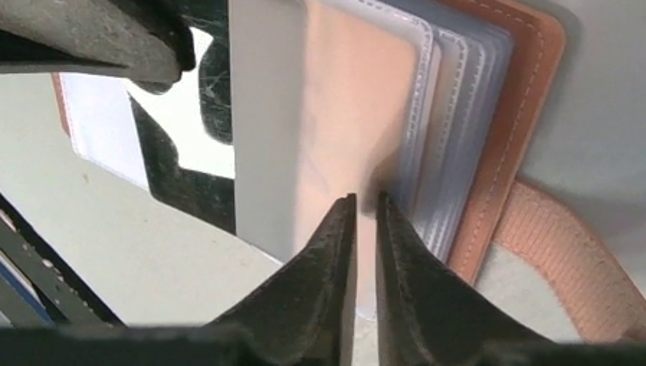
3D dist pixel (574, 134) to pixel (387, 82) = 4 cm
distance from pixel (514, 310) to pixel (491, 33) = 8 cm
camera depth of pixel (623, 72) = 12 cm
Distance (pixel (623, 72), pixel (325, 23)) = 6 cm
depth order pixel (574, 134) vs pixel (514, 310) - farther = pixel (514, 310)
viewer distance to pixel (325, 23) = 13 cm
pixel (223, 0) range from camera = 14 cm
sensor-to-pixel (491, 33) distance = 12 cm
